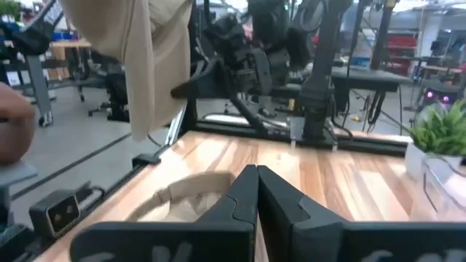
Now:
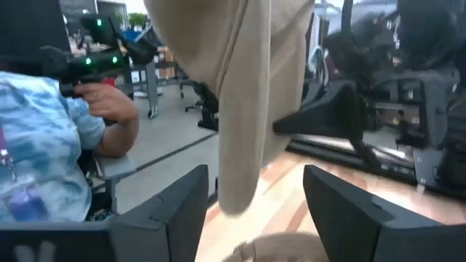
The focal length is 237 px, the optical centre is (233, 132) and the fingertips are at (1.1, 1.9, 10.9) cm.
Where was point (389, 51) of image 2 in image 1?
[243, 38]
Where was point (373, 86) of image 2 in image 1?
[236, 61]
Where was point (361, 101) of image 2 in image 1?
[228, 71]
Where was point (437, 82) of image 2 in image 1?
[262, 54]
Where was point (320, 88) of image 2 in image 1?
[204, 64]
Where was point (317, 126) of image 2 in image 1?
[203, 90]
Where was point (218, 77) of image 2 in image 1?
[122, 49]
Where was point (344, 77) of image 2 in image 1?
[219, 56]
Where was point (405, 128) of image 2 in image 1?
[254, 84]
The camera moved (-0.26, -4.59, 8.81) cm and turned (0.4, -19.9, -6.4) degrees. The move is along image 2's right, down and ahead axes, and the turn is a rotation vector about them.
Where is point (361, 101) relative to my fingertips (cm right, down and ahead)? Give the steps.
In image 1: (228, 71)
Lens distortion: small
With the camera's turn undone = (228, 71) rotated by (-0.4, 19.9, 6.4) degrees = (320, 74)
Disparity in x = 320 - 361 = -41 px
Pixels from centre = 320 - 233 = 87 px
Depth = (focal length * move right - pixels from centre * move ahead) / disparity = (237 * (-0.26) - 87 * 8.81) / (-41) = (-61.62 - 766.47) / (-41) = -828.09 / (-41) = 20.2 cm
Right of the camera = (x - centre x) * depth / focal length = (361 - 233) * 20.2 / 237 = 10.9 cm
Down from the camera = (y - centre y) * depth / focal length = (101 - 132) * 20.2 / 237 = -2.6 cm
Offset = (right, down, depth) - fingertips = (10.9, -2.6, 20.2) - (1.1, 1.9, 10.9) = (9.8, -4.5, 9.3) cm
Between the fingers? no
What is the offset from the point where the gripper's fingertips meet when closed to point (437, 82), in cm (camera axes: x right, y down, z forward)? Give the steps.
In image 1: (262, 54)
Lens distortion: small
With the camera's turn undone = (262, 54) rotated by (-0.4, 19.9, 6.4) degrees = (363, 56)
Disparity in x = 363 - 437 = -74 px
Pixels from centre = 363 - 233 = 130 px
Depth = (focal length * move right - pixels from centre * move ahead) / disparity = (237 * (-0.26) - 130 * 8.81) / (-74) = (-61.62 - 1145.3) / (-74) = -1206.92 / (-74) = 16.3 cm
Right of the camera ≈ 14.2 cm
Down from the camera ≈ -3.5 cm
Offset = (right, down, depth) - fingertips = (14.2, -3.5, 16.3) - (1.1, 1.9, 10.9) = (13.1, -5.4, 5.4) cm
Between the fingers? no
